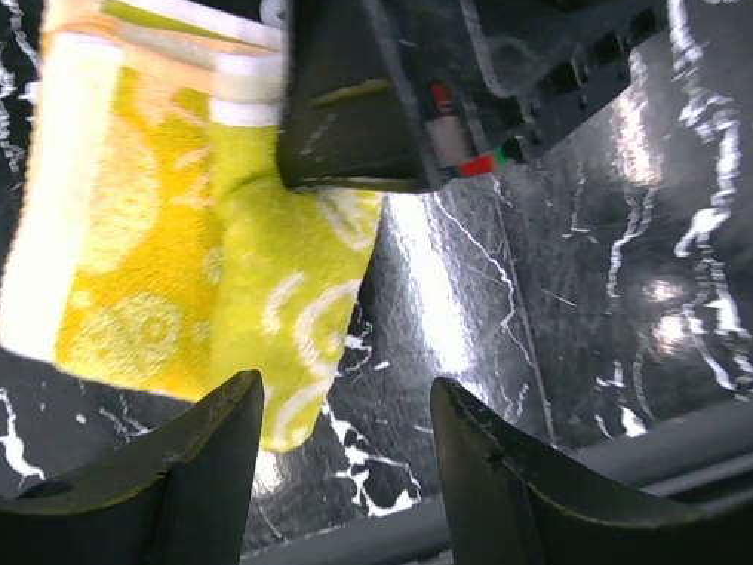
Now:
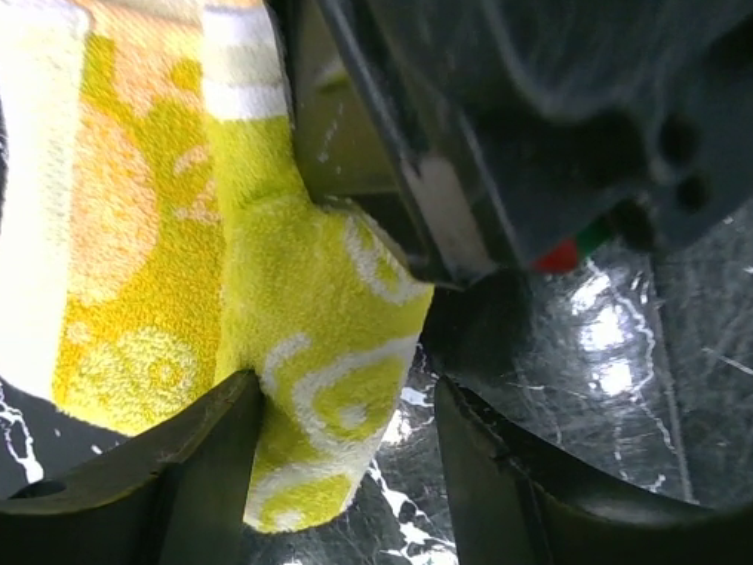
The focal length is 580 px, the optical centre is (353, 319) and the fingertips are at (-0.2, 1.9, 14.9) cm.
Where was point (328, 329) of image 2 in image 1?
[316, 268]
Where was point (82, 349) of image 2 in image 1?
[83, 313]
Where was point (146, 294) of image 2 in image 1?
[142, 265]
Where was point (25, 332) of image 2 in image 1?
[33, 301]
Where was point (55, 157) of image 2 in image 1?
[84, 154]
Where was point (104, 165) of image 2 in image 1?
[121, 161]
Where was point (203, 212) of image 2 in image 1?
[194, 199]
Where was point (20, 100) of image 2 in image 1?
[63, 109]
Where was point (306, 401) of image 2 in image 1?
[305, 335]
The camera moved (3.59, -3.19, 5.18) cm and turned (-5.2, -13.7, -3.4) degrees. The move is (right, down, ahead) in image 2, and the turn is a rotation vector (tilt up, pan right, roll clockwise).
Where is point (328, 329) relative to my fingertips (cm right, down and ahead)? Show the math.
Match in image 1: (316, 268)
Lens distortion: small
Without the rotation = (316, 268) rotated by (5.2, 13.7, 3.4) degrees = (461, 215)
Parallax in x = 461 - 328 = 133 px
Pixels from centre = 461 - 353 = 108 px
Depth = (focal length * move right - pixels from centre * move ahead) / parallax = (580 * 3.59 - 108 * 5.18) / 133 = (2082.2 - 559.44) / 133 = 1522.76 / 133 = 11.4 cm
Right of the camera = (x - centre x) * depth / focal length = (328 - 353) * 11.4 / 580 = -0.5 cm
Down from the camera = (y - centre y) * depth / focal length = (329 - 319) * 11.4 / 580 = 0.2 cm
Offset = (right, down, depth) - fingertips = (-0.5, 0.2, 11.4) - (-0.2, 1.9, 14.9) = (-0.3, -1.7, -3.5) cm
If I closed now, would that point be between the fingertips? no
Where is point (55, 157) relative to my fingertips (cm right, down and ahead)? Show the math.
Match in image 1: (84, 154)
Lens distortion: small
Without the rotation = (84, 154) rotated by (5.2, 13.7, 3.4) degrees = (244, 99)
Parallax in x = 244 - 55 = 189 px
Pixels from centre = 244 - 353 = -109 px
Depth = (focal length * move right - pixels from centre * move ahead) / parallax = (580 * 3.59 - (-109) * 5.18) / 189 = (2082.2 - (-564.62)) / 189 = 2646.82 / 189 = 14.0 cm
Right of the camera = (x - centre x) * depth / focal length = (55 - 353) * 14.0 / 580 = -7.2 cm
Down from the camera = (y - centre y) * depth / focal length = (157 - 319) * 14.0 / 580 = -3.9 cm
Offset = (right, down, depth) - fingertips = (-7.2, -3.9, 14.0) - (-0.2, 1.9, 14.9) = (-7.0, -5.8, -0.9) cm
If I closed now, would that point be between the fingertips? no
